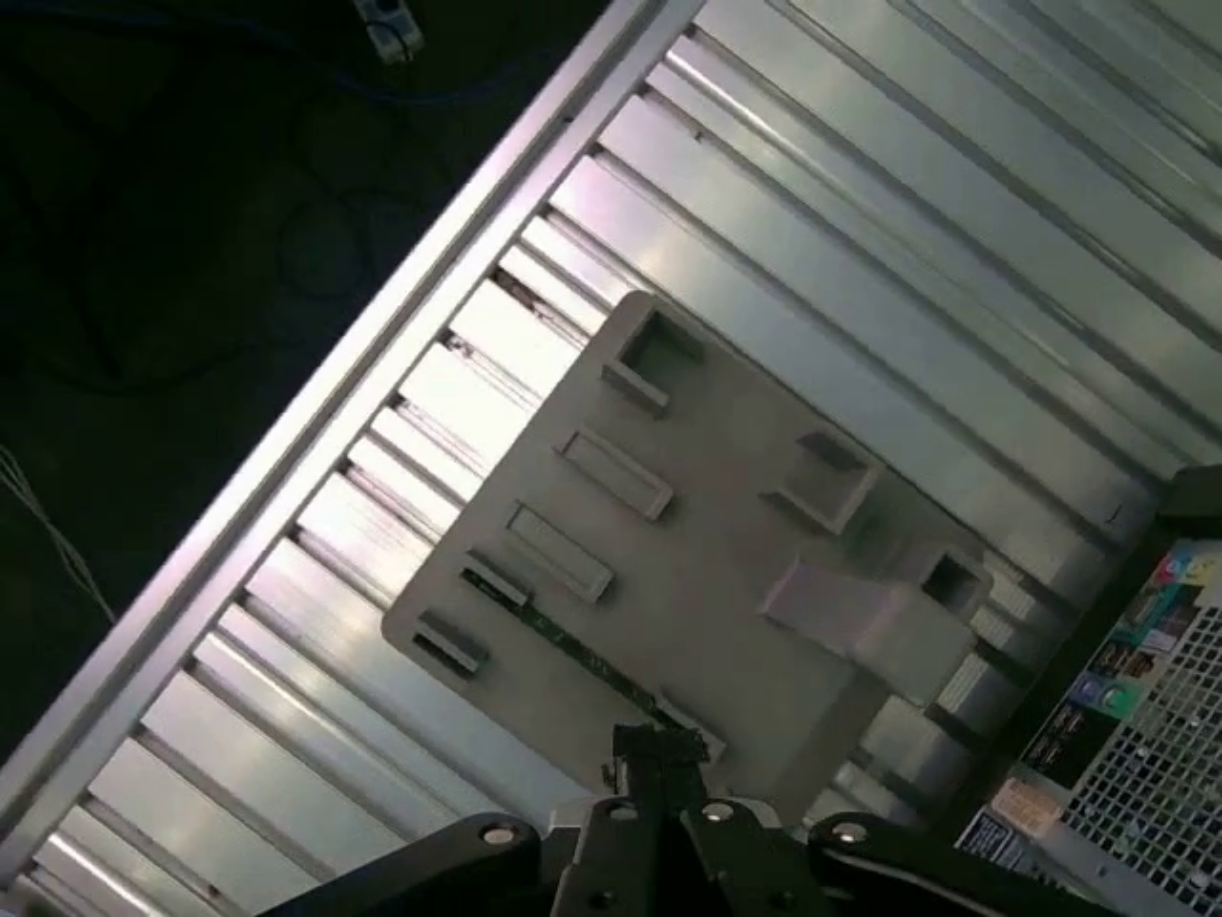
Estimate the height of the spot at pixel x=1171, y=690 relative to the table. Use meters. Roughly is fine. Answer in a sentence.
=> Relative to the table, the height of the spot at pixel x=1171, y=690 is 0.06 meters.
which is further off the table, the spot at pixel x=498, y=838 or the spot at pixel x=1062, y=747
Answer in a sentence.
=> Of the spot at pixel x=498, y=838 and the spot at pixel x=1062, y=747, the spot at pixel x=498, y=838 is higher.
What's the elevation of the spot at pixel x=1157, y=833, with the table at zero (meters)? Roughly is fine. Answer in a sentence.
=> The spot at pixel x=1157, y=833 is 0.10 meters above the table.
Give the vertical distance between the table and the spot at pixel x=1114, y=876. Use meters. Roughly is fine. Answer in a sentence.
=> Measured up from the table, the spot at pixel x=1114, y=876 is at 0.10 meters.
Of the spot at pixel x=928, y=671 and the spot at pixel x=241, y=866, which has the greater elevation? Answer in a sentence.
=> The one that's higher is the spot at pixel x=928, y=671.
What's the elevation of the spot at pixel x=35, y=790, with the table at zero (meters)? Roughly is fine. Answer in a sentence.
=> Measured up from the table, the spot at pixel x=35, y=790 is at 0.00 meters.
